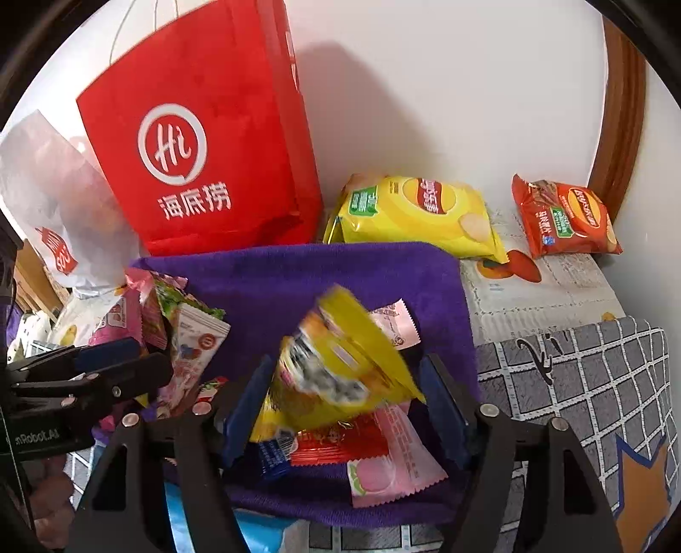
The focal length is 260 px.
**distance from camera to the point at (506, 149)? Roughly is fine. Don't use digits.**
Twenty-seven centimetres.

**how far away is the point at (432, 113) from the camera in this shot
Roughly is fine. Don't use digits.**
Twenty-six centimetres.

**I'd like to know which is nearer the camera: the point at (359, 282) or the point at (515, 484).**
The point at (515, 484).

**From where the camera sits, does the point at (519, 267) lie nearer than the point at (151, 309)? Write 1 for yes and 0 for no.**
0

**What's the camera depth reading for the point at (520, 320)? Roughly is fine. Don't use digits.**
Twenty centimetres.

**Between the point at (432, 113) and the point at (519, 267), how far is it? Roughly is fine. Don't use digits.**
Twenty-one centimetres.

